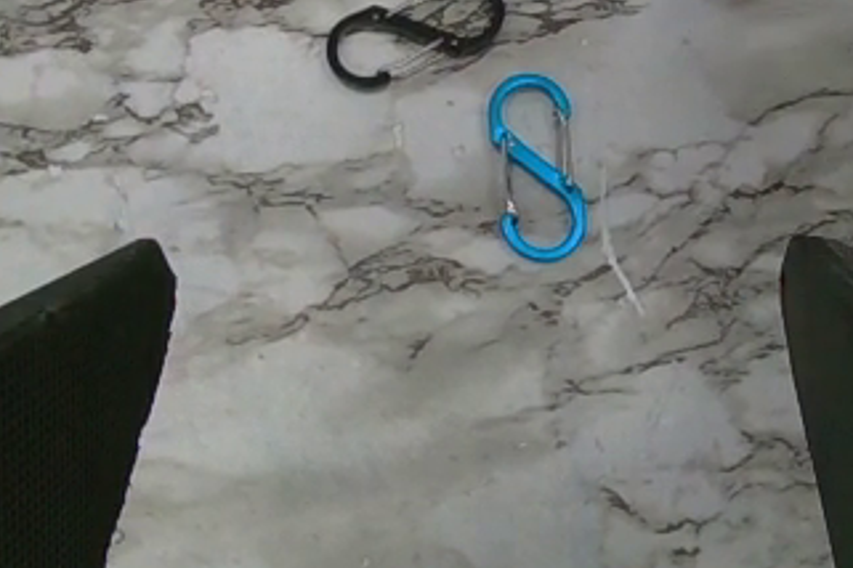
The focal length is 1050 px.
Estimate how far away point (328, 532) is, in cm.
25.4
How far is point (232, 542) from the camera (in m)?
0.251
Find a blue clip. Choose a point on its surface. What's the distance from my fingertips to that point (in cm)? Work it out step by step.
Where the fingertips would meet: at (477, 263), depth ≈ 14.9 cm
Blue clip: at (556, 173), depth ≈ 28.0 cm
Forward = object depth - fingertip depth = 28.0 - 14.9 = 13.1 cm
Right of the fingertips ≈ 1.5 cm
Down from the fingertips ≈ -0.8 cm
Total distance = sqrt(forward^2 + right^2 + down^2) = sqrt(13.1^2 + 1.5^2 + (-0.8)^2) = 13.2 cm
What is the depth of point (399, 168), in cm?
28.1
